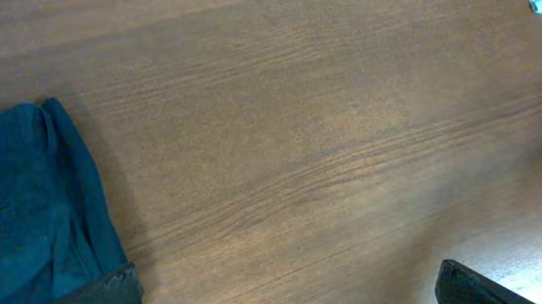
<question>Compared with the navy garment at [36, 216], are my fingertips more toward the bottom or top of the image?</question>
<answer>The fingertips are closer to the bottom edge than the navy garment at [36, 216].</answer>
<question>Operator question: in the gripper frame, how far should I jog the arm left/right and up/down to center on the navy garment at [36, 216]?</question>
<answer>Go 228 millimeters to the left and 85 millimeters down.</answer>
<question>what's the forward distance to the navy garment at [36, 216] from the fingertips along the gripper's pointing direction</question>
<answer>154 millimeters ahead.</answer>
